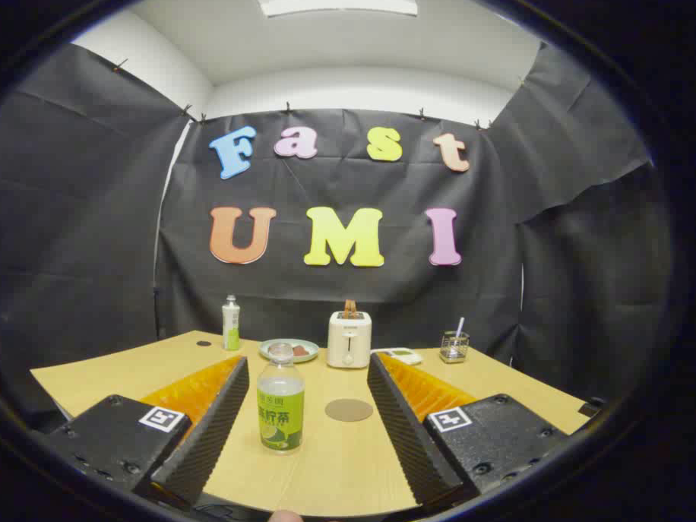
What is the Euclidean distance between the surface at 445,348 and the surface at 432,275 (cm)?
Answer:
40.9 centimeters
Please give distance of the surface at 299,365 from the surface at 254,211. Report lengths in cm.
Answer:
77.3 centimeters
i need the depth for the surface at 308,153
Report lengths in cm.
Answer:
109.7 centimeters
